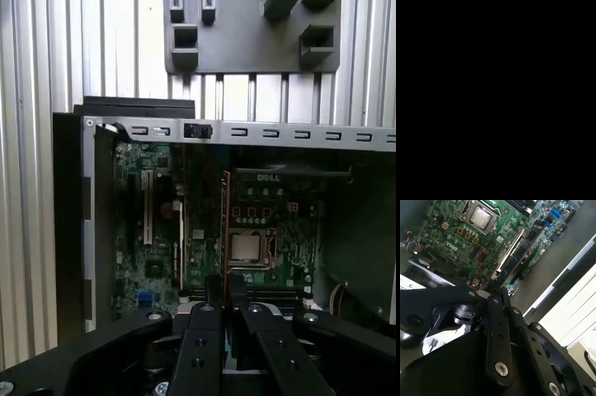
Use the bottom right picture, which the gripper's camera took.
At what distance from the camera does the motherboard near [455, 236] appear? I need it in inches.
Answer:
13.6 inches.
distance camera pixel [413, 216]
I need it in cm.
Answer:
26.8 centimeters.
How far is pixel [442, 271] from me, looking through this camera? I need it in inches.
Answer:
10.3 inches.
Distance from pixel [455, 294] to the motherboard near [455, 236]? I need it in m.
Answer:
0.287 meters.
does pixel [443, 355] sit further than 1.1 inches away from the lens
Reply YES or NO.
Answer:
YES.
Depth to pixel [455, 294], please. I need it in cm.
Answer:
9.8 centimeters.
